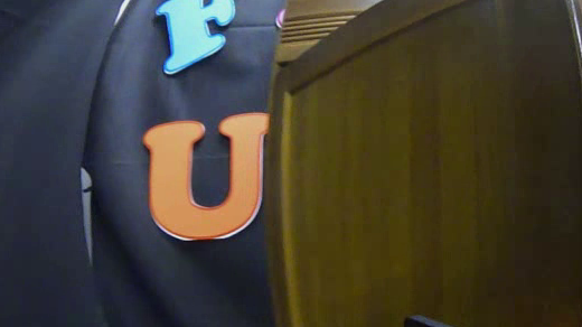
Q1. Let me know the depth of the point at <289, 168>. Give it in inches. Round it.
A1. 12 in

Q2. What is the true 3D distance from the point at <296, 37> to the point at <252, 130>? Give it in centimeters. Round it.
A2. 46 cm

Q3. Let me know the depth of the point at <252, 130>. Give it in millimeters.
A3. 775 mm

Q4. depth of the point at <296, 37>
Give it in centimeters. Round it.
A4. 33 cm

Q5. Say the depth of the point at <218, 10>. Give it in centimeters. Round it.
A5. 84 cm

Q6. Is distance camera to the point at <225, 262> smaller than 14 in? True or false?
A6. False

